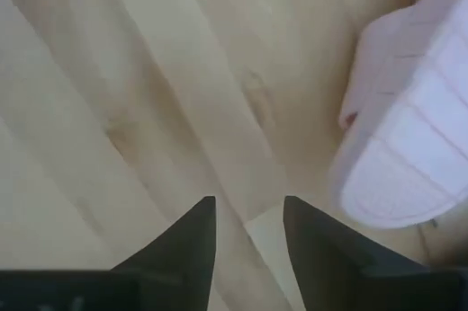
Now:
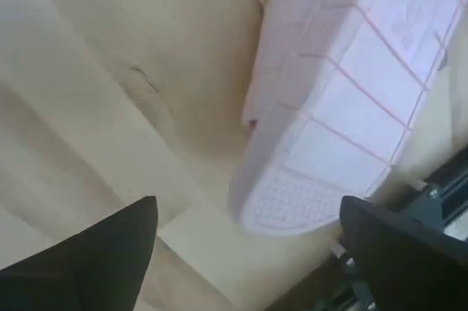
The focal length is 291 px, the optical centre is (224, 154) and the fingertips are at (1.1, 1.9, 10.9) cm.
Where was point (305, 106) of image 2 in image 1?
[406, 91]
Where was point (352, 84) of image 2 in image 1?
[445, 83]
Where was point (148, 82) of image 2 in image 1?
[262, 86]
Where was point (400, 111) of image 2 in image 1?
out of view
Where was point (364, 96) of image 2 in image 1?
[456, 97]
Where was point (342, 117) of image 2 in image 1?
[436, 111]
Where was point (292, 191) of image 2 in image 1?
[391, 176]
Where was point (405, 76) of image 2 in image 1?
out of view
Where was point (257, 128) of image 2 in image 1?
[358, 117]
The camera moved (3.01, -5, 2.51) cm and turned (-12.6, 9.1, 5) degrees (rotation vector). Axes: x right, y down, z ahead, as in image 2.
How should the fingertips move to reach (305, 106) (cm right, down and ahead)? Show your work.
In image 1: (406, 91)
Lens distortion: small
With the camera's turn undone = (406, 91) rotated by (12.6, -9.1, -5) degrees = (349, 14)
Disparity in y = 14 - 106 = -92 px
Pixels from centre = 14 - 154 = -140 px
Depth = (focal length * move down - pixels from centre * move ahead) / disparity = (291 * (-5) - (-140) * 2.51) / (-92) = (-1455 - (-351.4)) / (-92) = -1103.6 / (-92) = 12.0 cm
Right of the camera = (x - centre x) * depth / focal length = (305 - 224) * 12.0 / 291 = 3.3 cm
Down from the camera = (y - centre y) * depth / focal length = (106 - 154) * 12.0 / 291 = -2.0 cm
From the fingertips = (right, down, depth) - fingertips = (3.3, -2.0, 12.0) - (1.1, 1.9, 10.9) = (2.2, -3.9, 1.1) cm
Between the fingers? no
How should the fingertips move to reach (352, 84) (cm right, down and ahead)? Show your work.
In image 1: (445, 83)
Lens distortion: small
With the camera's turn undone = (445, 83) rotated by (12.6, -9.1, -5) degrees = (385, 4)
Disparity in y = 4 - 84 = -80 px
Pixels from centre = 4 - 154 = -150 px
Depth = (focal length * move down - pixels from centre * move ahead) / disparity = (291 * (-5) - (-150) * 2.51) / (-80) = (-1455 - (-376.5)) / (-80) = -1078.5 / (-80) = 13.5 cm
Right of the camera = (x - centre x) * depth / focal length = (352 - 224) * 13.5 / 291 = 5.9 cm
Down from the camera = (y - centre y) * depth / focal length = (84 - 154) * 13.5 / 291 = -3.2 cm
From the fingertips = (right, down, depth) - fingertips = (5.9, -3.2, 13.5) - (1.1, 1.9, 10.9) = (4.8, -5.1, 2.6) cm
Between the fingers? no
